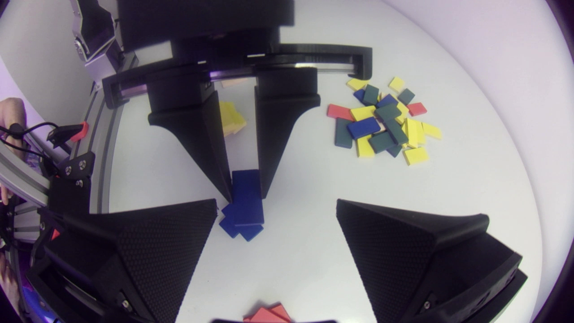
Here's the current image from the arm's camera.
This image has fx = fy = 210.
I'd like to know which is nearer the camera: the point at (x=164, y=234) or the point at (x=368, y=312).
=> the point at (x=164, y=234)
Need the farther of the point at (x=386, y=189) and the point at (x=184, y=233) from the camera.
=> the point at (x=386, y=189)
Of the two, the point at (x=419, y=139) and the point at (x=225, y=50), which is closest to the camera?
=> the point at (x=225, y=50)
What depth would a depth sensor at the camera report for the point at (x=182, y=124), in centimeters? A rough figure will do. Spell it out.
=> nine centimetres
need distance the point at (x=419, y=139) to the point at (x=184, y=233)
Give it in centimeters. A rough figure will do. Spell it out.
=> thirty centimetres
